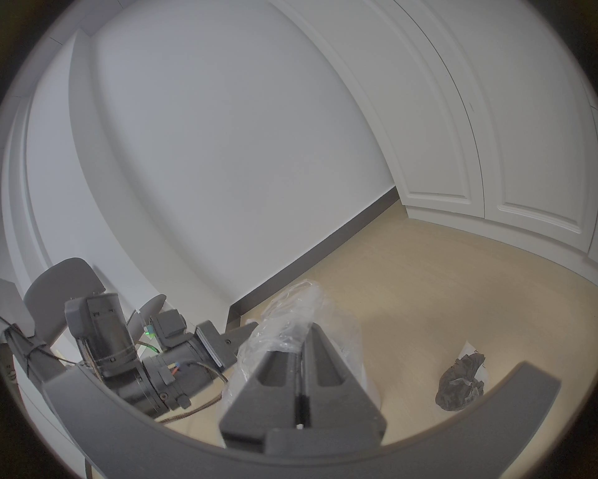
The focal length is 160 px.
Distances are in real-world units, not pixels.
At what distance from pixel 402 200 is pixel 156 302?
3.269 ft

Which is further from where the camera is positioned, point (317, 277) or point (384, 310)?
point (317, 277)

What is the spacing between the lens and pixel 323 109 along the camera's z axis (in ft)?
2.24

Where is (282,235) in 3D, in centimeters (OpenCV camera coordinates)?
(-8.2, -2.0, 81.0)

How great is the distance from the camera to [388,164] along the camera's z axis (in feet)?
2.05

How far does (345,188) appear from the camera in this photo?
2.716 feet

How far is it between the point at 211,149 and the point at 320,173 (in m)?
0.53

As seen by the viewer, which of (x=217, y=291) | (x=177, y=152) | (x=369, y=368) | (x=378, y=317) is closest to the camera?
(x=369, y=368)

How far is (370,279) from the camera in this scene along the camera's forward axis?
1.939 ft

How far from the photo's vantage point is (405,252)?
22.99 inches

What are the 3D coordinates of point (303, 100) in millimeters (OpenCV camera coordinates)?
(24, -696, 646)

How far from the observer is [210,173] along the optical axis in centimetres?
64.4

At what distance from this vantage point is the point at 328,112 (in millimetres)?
694

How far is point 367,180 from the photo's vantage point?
0.85 m

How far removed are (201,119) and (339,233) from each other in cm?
91.5

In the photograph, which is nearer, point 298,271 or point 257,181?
point 257,181

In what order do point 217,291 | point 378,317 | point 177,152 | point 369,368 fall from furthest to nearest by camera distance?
point 217,291 > point 177,152 > point 378,317 > point 369,368

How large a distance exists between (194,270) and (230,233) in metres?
0.29

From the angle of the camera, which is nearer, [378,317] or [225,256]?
[378,317]

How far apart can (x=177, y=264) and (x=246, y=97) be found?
0.85m

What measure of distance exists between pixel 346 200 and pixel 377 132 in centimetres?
38.1

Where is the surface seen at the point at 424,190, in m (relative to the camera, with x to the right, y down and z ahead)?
(0.511, -0.200, 0.536)

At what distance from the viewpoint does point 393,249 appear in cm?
63.8
